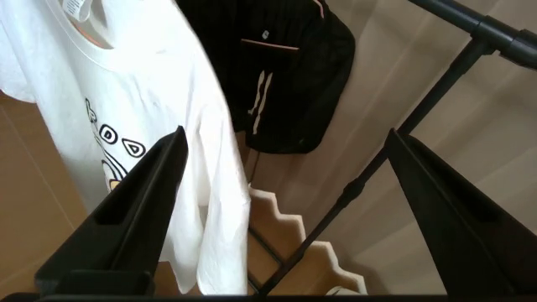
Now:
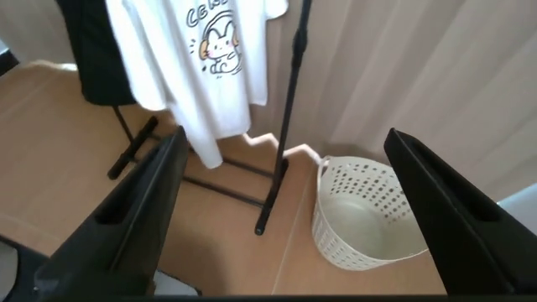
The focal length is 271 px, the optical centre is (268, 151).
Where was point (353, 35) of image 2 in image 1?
hidden
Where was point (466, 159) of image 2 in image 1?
out of view
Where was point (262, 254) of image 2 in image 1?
out of view
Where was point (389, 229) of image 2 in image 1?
out of view
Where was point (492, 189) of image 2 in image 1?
out of view
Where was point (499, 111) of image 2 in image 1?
out of view
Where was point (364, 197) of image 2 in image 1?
out of view
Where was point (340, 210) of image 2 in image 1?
out of view
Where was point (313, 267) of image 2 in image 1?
out of view
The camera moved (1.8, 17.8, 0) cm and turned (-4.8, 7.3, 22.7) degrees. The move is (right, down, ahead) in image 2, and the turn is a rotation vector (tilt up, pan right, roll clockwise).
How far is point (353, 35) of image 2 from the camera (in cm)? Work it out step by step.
Match in image 1: hidden, so can't triangulate
Depth by eye: about 81.4 cm
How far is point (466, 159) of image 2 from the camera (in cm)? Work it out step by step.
Match in image 1: out of view, so can't triangulate
Depth by eye: about 106.0 cm
